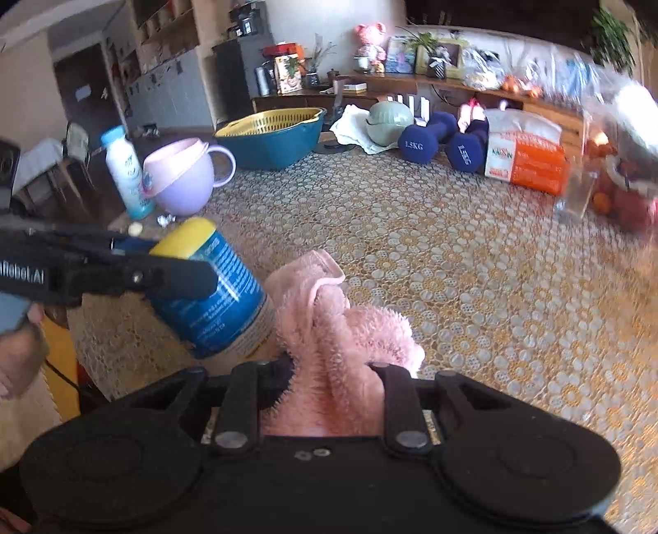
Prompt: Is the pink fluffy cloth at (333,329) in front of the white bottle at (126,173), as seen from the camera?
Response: Yes.

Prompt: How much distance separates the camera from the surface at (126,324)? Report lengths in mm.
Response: 264

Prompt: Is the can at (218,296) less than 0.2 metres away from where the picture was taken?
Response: Yes.

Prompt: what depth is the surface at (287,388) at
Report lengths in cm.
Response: 9.6

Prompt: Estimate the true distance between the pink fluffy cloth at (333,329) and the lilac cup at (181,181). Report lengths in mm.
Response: 338

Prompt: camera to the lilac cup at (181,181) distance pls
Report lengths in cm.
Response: 35.1

